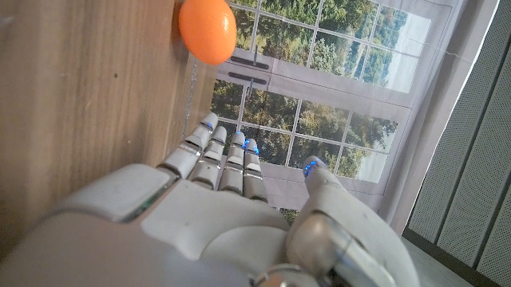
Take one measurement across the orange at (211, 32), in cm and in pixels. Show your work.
Physical size ≈ 6.9 cm
Opposite edges: (180, 32), (235, 32)
Apparent size = 235 - 180 = 55 px
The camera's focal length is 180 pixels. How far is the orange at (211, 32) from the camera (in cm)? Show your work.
Depth = focal length · physical size / apparent size = 180 · 6.9 / 55 = 22.6 cm
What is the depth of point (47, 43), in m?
0.09
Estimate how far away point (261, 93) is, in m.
0.62
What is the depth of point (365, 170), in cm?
72.4
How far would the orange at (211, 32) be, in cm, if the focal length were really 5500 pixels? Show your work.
Depth = focal length · physical size / apparent size = 5500 · 6.9 / 55 = 690.0 cm
